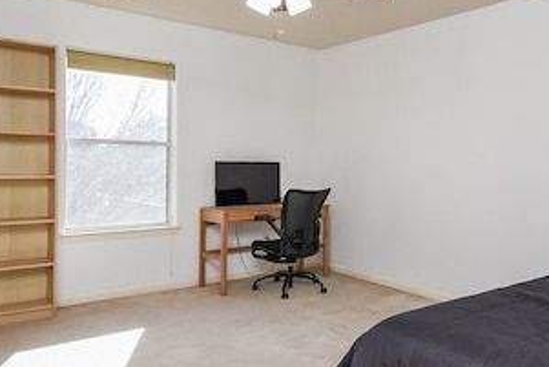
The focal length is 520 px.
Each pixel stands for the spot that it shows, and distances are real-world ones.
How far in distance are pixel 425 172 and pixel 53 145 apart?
3.09 meters

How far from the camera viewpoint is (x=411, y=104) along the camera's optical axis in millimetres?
4721

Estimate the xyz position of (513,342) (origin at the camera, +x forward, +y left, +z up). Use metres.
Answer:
(1.62, -0.79, -0.52)

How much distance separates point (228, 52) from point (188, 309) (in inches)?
99.7

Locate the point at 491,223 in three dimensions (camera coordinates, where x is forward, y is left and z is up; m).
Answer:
(3.96, -1.75, -0.32)

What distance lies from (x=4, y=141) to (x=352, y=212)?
3.15 meters

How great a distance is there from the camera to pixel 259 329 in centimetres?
387

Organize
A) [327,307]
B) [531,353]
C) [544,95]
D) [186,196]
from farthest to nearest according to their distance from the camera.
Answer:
[186,196], [327,307], [544,95], [531,353]

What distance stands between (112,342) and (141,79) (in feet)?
7.85

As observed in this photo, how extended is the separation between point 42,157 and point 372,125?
9.65 feet

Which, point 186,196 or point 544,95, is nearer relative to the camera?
point 544,95

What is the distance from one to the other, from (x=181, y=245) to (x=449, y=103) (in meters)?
2.82

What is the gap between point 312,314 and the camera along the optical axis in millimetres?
4165

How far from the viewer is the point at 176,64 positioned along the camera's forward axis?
5.03m

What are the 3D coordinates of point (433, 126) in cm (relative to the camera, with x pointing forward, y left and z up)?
(449, -144, 51)

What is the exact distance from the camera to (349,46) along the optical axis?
5474mm

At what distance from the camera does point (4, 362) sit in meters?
3.41

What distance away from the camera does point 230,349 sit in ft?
11.4

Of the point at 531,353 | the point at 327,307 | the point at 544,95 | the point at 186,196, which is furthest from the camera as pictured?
the point at 186,196

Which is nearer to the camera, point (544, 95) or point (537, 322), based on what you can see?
point (537, 322)

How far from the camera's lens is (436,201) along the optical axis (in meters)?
4.46

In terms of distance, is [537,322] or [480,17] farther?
[480,17]

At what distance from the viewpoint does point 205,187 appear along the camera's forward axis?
5248mm
